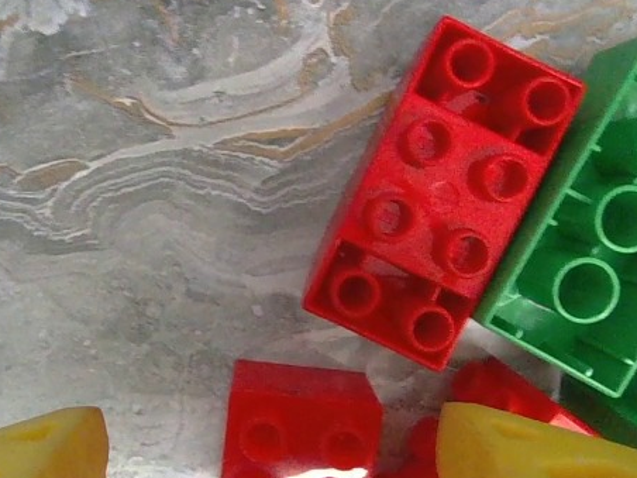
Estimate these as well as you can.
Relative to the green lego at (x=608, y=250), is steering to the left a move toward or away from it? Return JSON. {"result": "away from"}
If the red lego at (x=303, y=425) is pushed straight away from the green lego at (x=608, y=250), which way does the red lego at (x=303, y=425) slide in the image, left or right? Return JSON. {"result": "left"}
